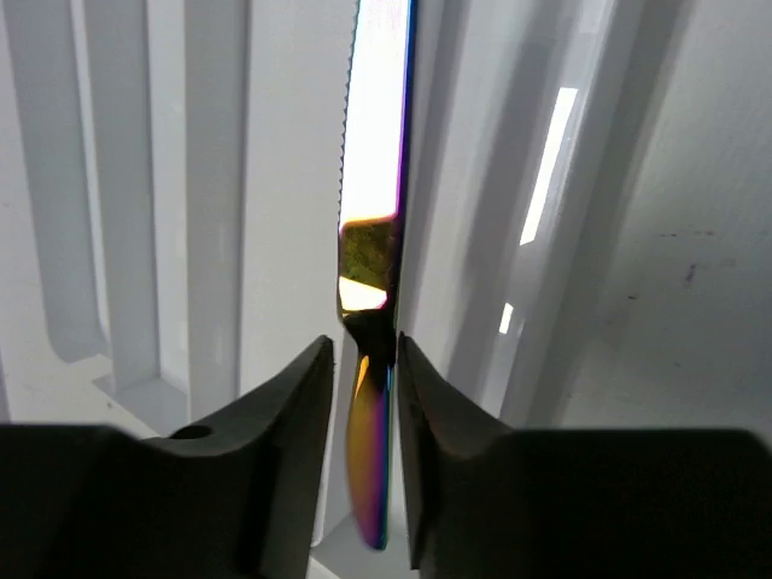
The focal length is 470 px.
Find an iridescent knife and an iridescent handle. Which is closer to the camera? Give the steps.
Iridescent knife: at (374, 174), depth ~ 12.1 cm
Iridescent handle: at (368, 434), depth ~ 14.2 cm
Comparison: 12.1 < 14.2
Closer: iridescent knife
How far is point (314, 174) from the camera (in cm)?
21.4
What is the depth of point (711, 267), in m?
0.14
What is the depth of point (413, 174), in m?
0.19
